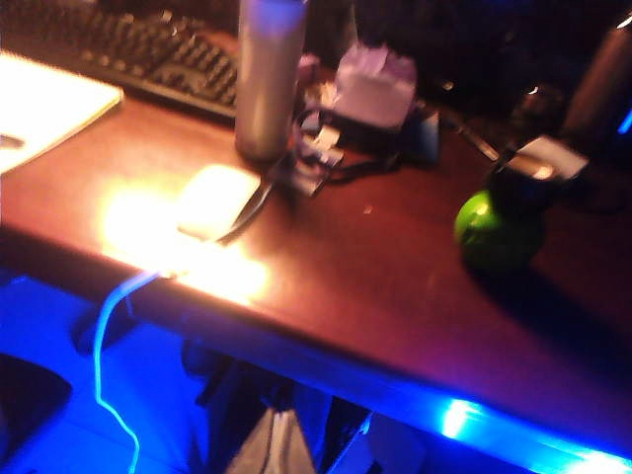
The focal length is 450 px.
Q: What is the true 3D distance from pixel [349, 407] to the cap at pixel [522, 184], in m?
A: 0.649 m.
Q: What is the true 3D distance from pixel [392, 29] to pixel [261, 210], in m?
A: 0.597 m.
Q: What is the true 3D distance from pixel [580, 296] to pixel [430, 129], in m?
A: 0.315 m.
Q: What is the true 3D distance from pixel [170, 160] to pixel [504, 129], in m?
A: 0.520 m.
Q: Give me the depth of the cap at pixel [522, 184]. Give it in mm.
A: 390 mm.
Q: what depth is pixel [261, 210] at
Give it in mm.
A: 462 mm.
